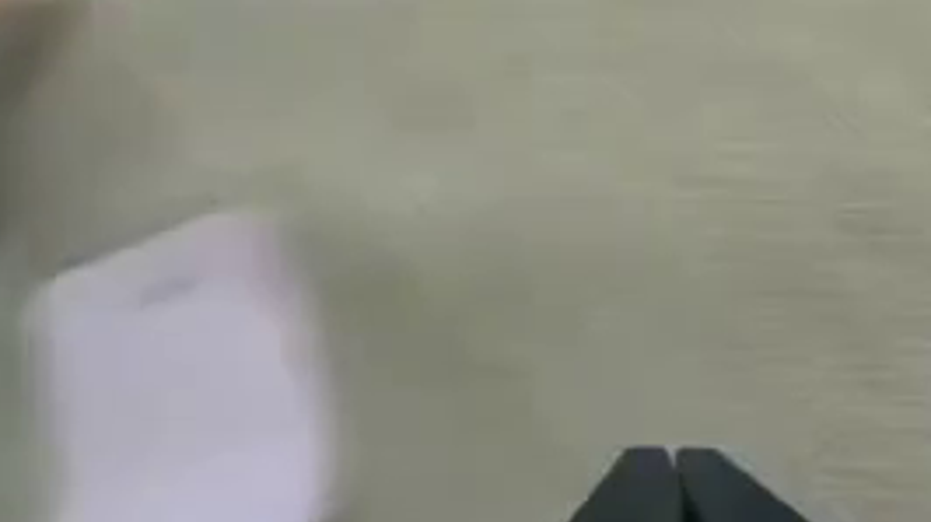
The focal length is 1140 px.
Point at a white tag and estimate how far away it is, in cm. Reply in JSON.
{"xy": [173, 327], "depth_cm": 17.7}
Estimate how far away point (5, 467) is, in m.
0.173
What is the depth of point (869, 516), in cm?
15.8
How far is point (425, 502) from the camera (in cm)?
16.8
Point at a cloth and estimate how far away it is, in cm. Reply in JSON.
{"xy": [894, 82], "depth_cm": 18.2}
